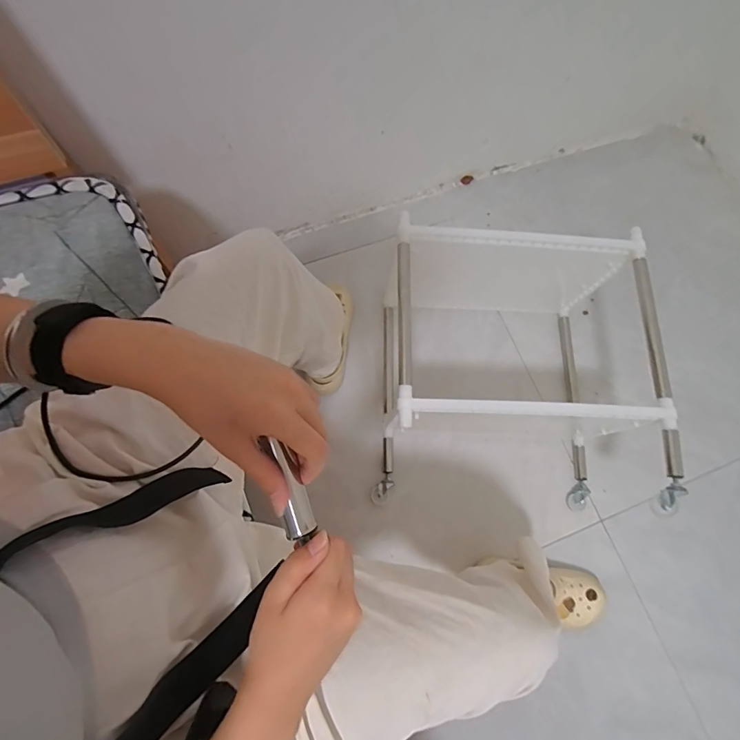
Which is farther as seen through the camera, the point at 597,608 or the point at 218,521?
the point at 597,608

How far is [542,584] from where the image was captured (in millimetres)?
585

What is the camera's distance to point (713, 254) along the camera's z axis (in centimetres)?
116.7

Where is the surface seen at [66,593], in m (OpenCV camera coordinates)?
(-0.213, 0.157, 0.302)

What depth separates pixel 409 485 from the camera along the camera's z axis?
3.021 ft

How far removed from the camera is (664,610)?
2.941ft

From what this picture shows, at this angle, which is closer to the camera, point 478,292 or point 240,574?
point 240,574

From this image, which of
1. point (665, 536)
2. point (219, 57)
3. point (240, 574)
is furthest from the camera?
point (665, 536)

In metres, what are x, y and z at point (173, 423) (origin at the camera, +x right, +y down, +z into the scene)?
(-0.205, 0.056, 0.447)

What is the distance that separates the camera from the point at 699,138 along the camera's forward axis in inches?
48.41

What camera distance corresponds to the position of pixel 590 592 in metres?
0.84

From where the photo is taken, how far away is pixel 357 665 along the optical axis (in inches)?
16.03

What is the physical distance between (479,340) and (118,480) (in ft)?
2.67

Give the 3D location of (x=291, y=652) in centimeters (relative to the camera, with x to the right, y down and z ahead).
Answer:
(-5.0, 17.9, 27.1)

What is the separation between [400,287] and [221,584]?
1.677ft

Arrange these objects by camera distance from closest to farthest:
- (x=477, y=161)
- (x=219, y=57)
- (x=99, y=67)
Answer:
(x=99, y=67), (x=219, y=57), (x=477, y=161)

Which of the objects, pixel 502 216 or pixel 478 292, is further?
pixel 502 216

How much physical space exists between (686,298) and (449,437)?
766mm

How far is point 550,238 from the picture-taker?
2.547ft

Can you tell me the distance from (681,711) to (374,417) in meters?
0.81

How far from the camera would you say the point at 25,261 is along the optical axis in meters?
0.54

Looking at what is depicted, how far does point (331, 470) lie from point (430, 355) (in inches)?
13.91

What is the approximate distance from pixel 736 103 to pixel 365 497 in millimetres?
1497
